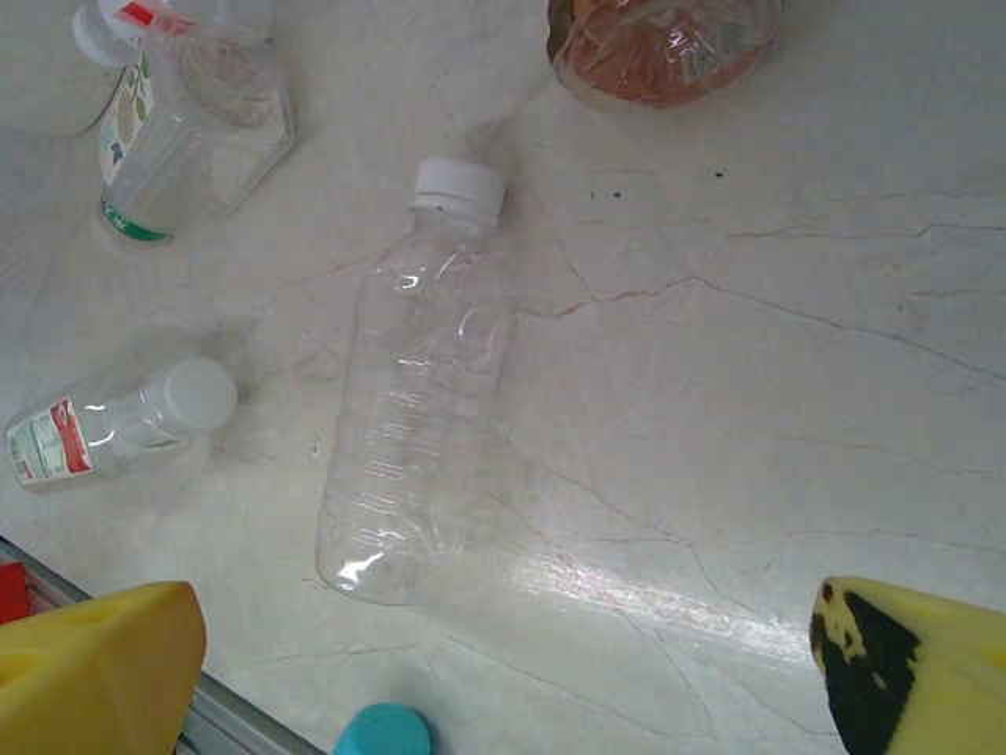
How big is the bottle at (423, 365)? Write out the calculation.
True span ≈ 18.1 cm
Edge pixels: (383, 602), (458, 160)
Span in the image = √((458 - 383)² + (602 - 160)²) = 448 px
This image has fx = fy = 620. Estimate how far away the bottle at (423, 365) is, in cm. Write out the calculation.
Depth = focal length × true span / span in the image = 620 × 18.1 / 448 = 25.0 cm
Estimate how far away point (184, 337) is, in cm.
38.1
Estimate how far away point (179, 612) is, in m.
0.088
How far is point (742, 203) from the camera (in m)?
0.184
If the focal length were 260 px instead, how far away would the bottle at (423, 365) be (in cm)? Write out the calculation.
Depth = focal length × true span / span in the image = 260 × 18.1 / 448 = 10.5 cm
